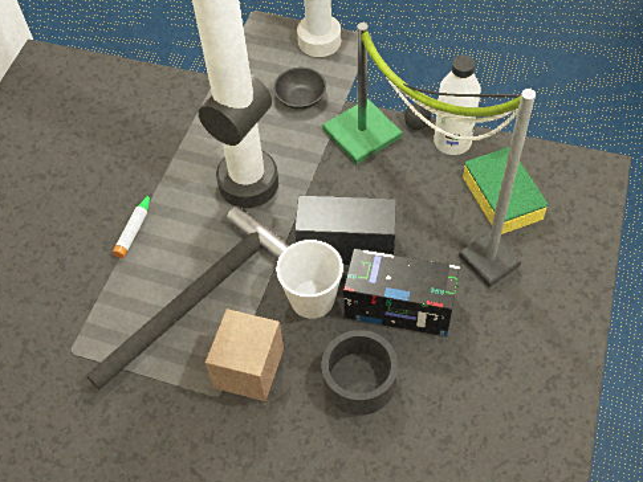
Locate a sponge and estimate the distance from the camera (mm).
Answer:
(488, 184), 1215 mm

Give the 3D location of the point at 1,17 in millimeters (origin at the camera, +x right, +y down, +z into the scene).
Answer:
(-496, -347, 1374)

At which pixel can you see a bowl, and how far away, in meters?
(300, 88), 1.367 meters

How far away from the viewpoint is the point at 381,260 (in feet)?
3.637

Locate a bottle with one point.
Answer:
[458,85]

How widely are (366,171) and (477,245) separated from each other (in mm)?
205

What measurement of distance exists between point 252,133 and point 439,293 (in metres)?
0.321

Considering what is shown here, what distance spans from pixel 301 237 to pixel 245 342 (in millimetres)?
171

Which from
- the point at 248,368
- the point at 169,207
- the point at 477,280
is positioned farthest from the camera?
the point at 169,207

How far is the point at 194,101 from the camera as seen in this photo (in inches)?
53.85

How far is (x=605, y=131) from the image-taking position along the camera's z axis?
2245mm

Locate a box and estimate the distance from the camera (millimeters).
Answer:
(245, 355), 1040 millimeters

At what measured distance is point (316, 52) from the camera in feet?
4.573

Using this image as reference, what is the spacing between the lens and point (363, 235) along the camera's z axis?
1130 millimetres

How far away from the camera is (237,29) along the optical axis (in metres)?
1.005

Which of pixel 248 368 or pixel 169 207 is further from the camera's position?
pixel 169 207

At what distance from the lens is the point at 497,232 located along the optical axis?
1114mm

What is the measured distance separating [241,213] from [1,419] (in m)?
0.405

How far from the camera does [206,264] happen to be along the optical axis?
120.1cm

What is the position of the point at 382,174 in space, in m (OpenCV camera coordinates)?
(0.089, -0.097, 1.277)
